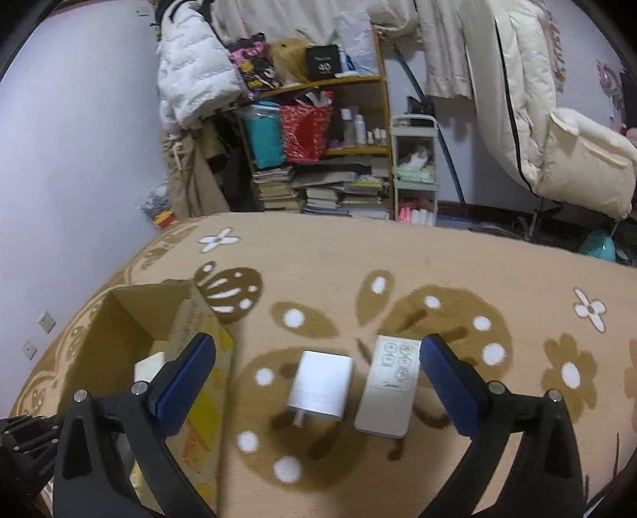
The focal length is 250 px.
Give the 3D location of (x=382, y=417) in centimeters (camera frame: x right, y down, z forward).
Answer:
(5.7, 13.3, 17.9)

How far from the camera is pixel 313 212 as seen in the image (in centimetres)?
118.7

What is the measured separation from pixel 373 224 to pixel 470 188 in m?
1.003

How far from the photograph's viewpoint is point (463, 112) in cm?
84.4

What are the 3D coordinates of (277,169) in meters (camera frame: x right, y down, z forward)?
(-0.185, -0.448, 1.081)

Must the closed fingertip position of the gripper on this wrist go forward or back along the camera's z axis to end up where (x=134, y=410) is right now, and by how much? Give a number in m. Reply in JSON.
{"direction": "back", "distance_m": 0.079}

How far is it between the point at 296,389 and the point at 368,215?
3.274ft

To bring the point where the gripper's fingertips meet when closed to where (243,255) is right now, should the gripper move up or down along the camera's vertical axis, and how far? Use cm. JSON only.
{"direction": "up", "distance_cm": 5.4}

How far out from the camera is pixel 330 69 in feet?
2.466

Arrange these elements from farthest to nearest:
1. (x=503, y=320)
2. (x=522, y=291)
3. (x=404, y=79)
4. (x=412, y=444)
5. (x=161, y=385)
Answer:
(x=404, y=79), (x=522, y=291), (x=503, y=320), (x=412, y=444), (x=161, y=385)

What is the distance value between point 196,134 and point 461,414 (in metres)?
1.302

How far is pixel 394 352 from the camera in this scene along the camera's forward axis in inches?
8.99

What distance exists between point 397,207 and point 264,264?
2.836 ft

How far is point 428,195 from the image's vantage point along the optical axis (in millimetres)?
1056

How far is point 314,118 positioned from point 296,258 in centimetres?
70.6

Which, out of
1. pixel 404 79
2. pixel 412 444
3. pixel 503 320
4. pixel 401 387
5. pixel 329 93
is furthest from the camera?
pixel 404 79

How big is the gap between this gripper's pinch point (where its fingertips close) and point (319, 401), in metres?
0.105

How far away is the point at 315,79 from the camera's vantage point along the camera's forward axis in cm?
79.9

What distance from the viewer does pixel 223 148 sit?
109.8cm

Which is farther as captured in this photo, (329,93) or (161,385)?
(329,93)

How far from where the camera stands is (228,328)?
0.296m

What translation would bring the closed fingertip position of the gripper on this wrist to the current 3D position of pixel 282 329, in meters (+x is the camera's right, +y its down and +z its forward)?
(-0.043, 0.041, 0.157)

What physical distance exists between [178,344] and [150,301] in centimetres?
10.5

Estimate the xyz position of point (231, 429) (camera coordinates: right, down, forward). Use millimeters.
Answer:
(-85, 164, 195)

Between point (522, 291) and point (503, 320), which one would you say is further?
point (522, 291)

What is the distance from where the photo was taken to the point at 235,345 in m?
0.274

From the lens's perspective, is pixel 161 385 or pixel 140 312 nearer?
pixel 161 385
